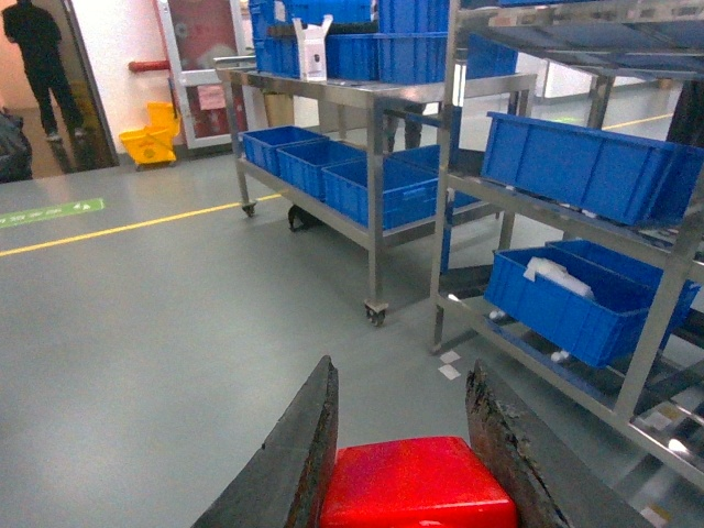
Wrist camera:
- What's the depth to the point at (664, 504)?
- It's roughly 112 centimetres from the lens.
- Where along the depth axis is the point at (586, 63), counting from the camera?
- Somewhere near 135 centimetres.
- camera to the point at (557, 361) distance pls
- About 121 centimetres.
